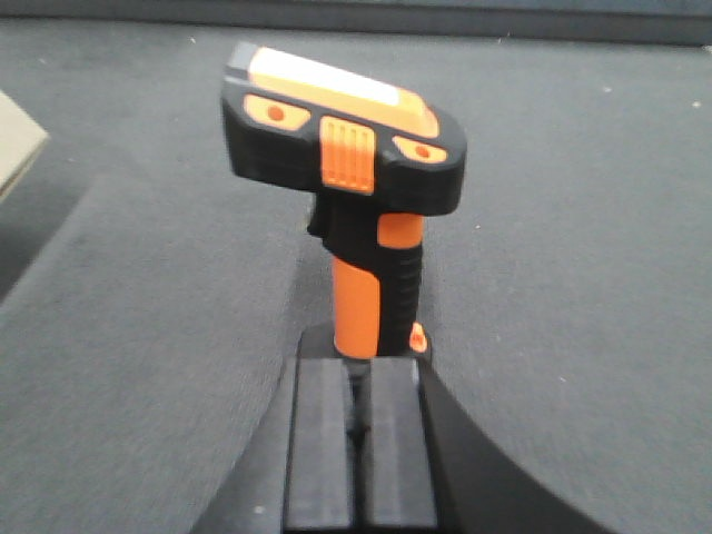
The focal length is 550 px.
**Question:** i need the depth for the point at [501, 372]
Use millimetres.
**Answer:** 333

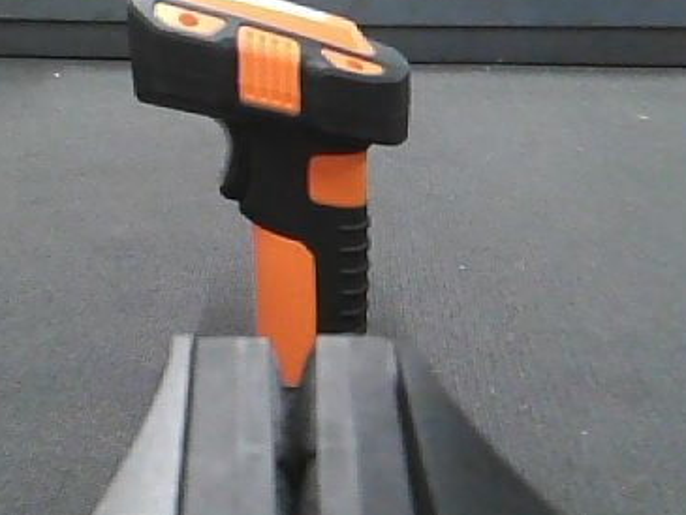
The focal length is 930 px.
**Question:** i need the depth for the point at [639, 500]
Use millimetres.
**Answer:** 365

